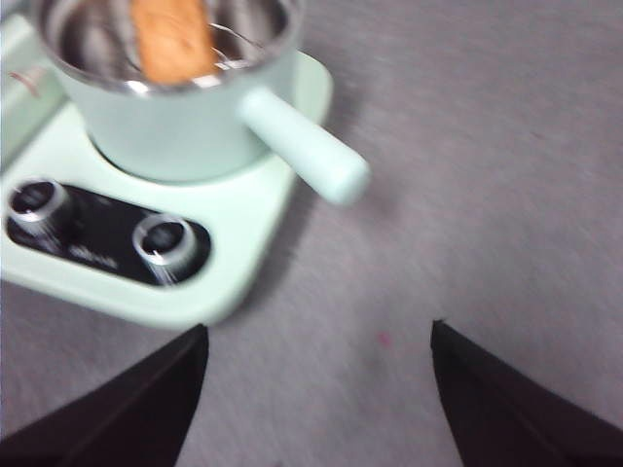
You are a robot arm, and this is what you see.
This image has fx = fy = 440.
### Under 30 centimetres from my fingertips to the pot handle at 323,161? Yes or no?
yes

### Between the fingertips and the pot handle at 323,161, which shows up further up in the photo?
the pot handle at 323,161

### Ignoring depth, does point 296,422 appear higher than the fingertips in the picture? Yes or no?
no

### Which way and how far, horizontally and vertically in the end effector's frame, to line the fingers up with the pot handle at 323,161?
right: 0.2 centimetres, then up: 2.1 centimetres

